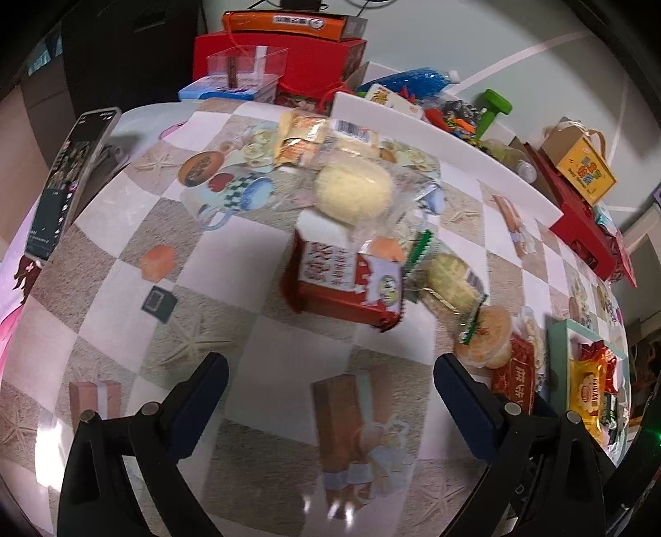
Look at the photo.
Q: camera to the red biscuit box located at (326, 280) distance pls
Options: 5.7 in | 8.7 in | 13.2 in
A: 5.7 in
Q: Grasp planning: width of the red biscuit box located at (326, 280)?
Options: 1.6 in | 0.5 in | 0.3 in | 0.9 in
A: 1.6 in
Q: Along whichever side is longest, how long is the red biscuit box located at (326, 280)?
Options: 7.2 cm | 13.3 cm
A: 7.2 cm
